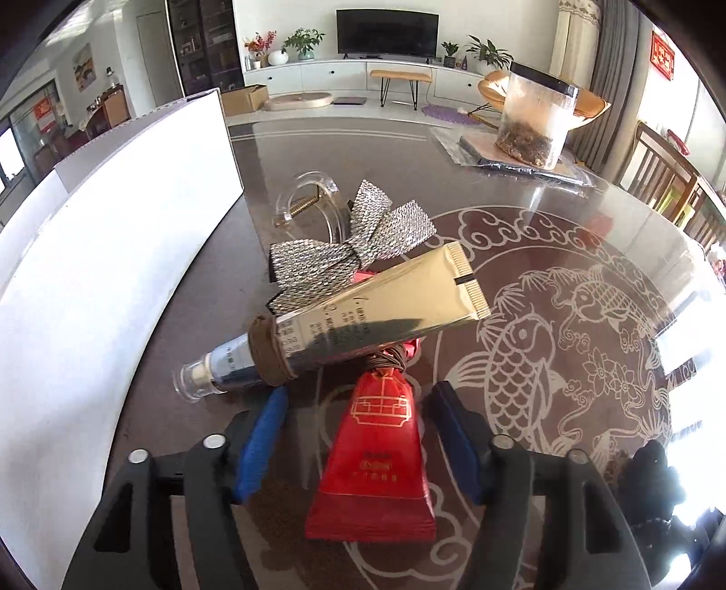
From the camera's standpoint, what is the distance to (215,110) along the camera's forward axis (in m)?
0.144

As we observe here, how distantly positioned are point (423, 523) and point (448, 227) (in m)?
0.183

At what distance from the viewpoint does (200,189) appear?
161mm

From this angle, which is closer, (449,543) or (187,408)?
(449,543)

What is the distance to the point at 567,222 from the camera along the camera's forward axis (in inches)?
7.99

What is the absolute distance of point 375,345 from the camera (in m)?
0.093

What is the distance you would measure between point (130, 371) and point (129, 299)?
4.2cm

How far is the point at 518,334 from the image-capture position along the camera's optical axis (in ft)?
0.461

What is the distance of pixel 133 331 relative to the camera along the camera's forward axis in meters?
0.125

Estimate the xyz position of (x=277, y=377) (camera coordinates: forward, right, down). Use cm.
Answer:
(10.1, -2.9, 2.4)

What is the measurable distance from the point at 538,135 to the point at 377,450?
1.148ft

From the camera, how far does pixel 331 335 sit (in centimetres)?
9.5

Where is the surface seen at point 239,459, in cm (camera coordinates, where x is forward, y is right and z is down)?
(6.8, -3.3, 4.2)

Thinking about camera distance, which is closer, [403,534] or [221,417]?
[403,534]

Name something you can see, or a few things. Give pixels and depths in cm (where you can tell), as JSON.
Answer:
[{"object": "gold tube", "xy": [363, 318], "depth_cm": 9.3}, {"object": "glass table", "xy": [567, 218]}, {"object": "glossy red packet", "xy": [372, 472], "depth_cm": 8.6}, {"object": "glittery silver bow", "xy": [354, 254], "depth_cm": 11.2}]

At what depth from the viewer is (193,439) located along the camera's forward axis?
0.112m

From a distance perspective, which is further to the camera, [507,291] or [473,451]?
[507,291]

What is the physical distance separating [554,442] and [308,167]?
0.286 metres
